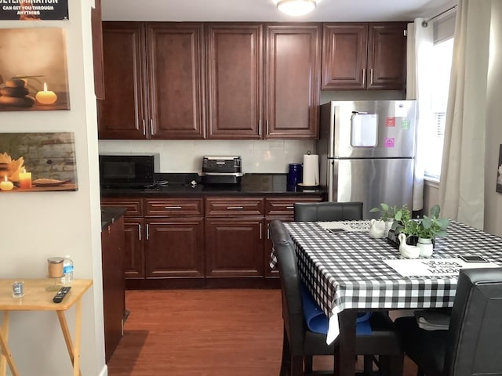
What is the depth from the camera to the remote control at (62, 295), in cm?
200.9
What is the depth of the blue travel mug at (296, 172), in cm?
434.4
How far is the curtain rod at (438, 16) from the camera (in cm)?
373.8
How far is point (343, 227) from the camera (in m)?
2.75
